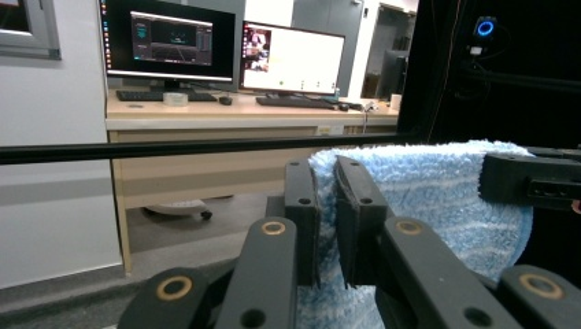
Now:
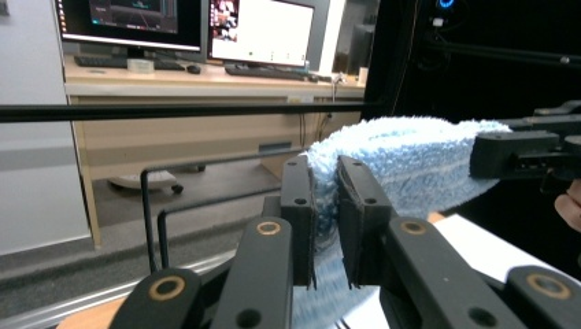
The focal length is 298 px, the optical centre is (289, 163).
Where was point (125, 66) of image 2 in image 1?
[161, 99]
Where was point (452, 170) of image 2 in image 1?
moved
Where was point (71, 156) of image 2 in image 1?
[108, 187]
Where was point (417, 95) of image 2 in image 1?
[453, 125]
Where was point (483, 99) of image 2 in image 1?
[528, 131]
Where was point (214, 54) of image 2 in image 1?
[246, 84]
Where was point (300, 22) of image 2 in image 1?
[331, 51]
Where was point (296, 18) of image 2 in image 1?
[327, 48]
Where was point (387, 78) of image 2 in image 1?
[421, 108]
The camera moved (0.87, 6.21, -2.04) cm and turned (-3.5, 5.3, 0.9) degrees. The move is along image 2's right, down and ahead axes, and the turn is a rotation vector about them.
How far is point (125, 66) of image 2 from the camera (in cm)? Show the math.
Match in image 1: (161, 99)
Lens distortion: small
With the camera's turn undone = (161, 99) rotated by (3.5, -5.3, -0.9) degrees = (123, 79)
Parallax in y = 79 - 66 = 13 px
Pixels from centre = 79 - 163 = -84 px
Depth = (focal length * move down - pixels from centre * move ahead) / parallax = (298 * 6.21 - (-84) * (-2.04)) / 13 = (1850.58 - 171.36) / 13 = 1679.22 / 13 = 129.2 cm
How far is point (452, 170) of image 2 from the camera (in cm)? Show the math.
Match in image 1: it moved, so can't triangulate
Depth: about 15.0 cm
